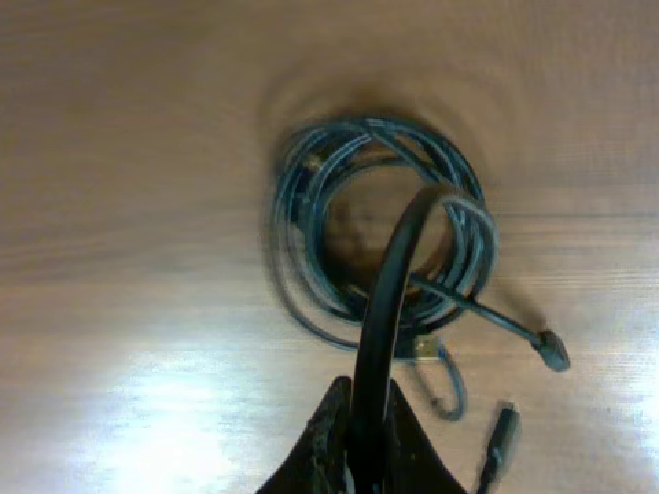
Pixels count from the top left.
how far apart the point at x=102, y=321 and the point at x=488, y=372
In centimeters, please.
=> 29.9 cm
As seen in the photo, which lies farther from the camera: the point at x=299, y=384 or the point at x=488, y=103?
=> The point at x=299, y=384
How far away from the viewer does the point at x=488, y=372 sit (centimeters)?
=> 28.1 cm
camera to the point at x=239, y=448 distance pls
In centimeters, please.
=> 35.9 cm
Tell me how far into the scene the point at x=72, y=81 sits, measured from the camera. In centimeters, please.
=> 33.1 cm
Estimate depth: the point at x=87, y=298. In centimeters, please.
=> 37.2 cm
what is distance of the point at x=102, y=321 to the camera
In centimeters, please.
=> 37.3 cm
